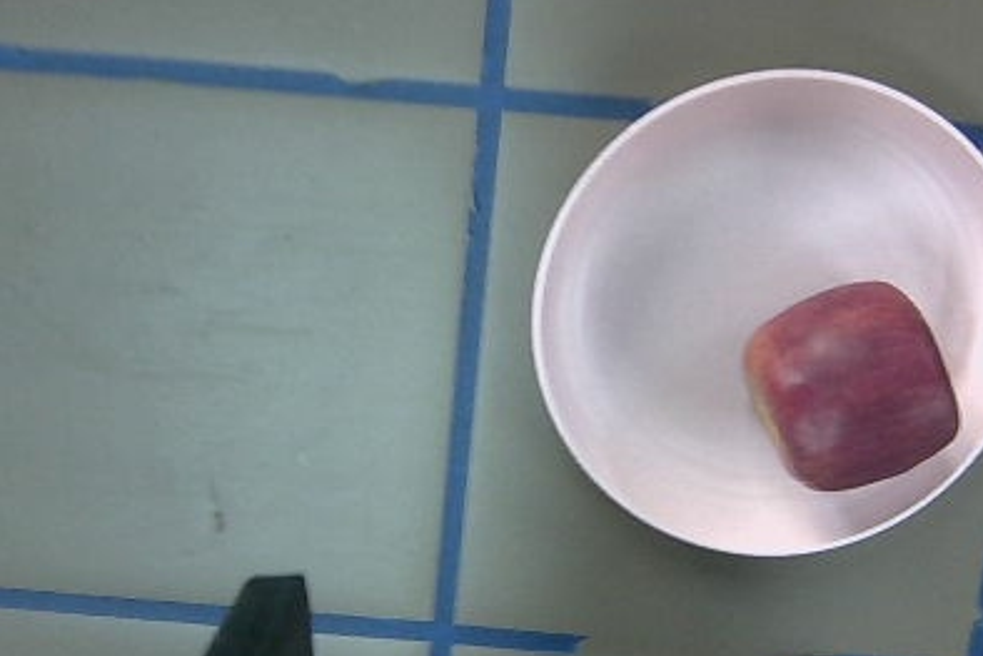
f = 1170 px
Operator: What's bigger in reality, the apple or the bowl at (772, 188)?
Robot: bowl
Operator: In the image, should the apple move up or down to reach the bowl at (772, 188)?
Robot: up
Operator: Left or right: in which direction does the bowl at (772, 188) need to move to be horizontally centred, with the camera kept still?
Robot: left
Operator: Does the apple have to move left or right to be centred horizontally in the picture?
Robot: left
